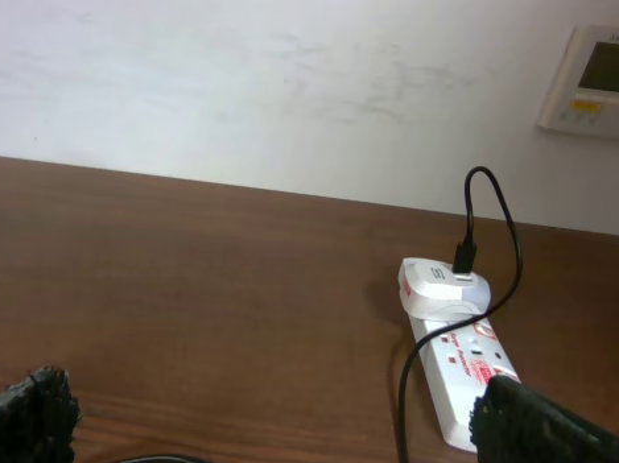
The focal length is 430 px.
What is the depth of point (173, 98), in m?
0.574
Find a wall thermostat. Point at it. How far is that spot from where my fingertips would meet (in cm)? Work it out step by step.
Where the fingertips would meet: at (278, 393), depth ≈ 9.5 cm
Wall thermostat: at (617, 73), depth ≈ 52.4 cm
Forward = object depth - fingertip depth = 52.4 - 9.5 = 42.9 cm
Right of the fingertips ≈ 41.7 cm
Down from the fingertips ≈ -23.6 cm
Straight-line distance = sqrt(forward^2 + right^2 + down^2) = sqrt(42.9^2 + 41.7^2 + (-23.6)^2) = 64.3 cm
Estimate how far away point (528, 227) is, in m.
0.626
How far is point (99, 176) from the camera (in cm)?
60.8
